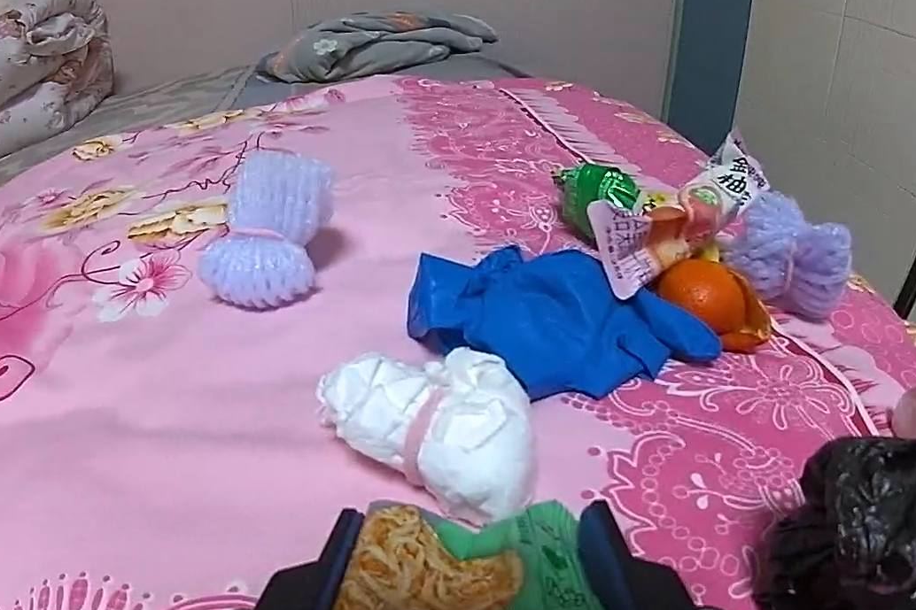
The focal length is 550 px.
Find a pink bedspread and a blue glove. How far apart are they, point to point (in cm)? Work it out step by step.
Pink bedspread: at (41, 448), depth ~ 17.4 cm
Blue glove: at (548, 312), depth ~ 20.6 cm
Offset in the image plane ~ 21.6 cm
Depth offset = 20.6 - 17.4 = 3.2 cm
Distance = sqrt(offset in the image plane**2 + depth offset**2) = sqrt(21.6**2 + 3.2**2) = 21.8 cm
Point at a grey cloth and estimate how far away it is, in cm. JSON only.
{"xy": [361, 44], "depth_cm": 95.6}
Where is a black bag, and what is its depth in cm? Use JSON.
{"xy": [888, 556], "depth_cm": 8.2}
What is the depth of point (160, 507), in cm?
15.2
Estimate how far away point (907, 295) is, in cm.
82.5
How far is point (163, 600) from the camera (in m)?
0.12
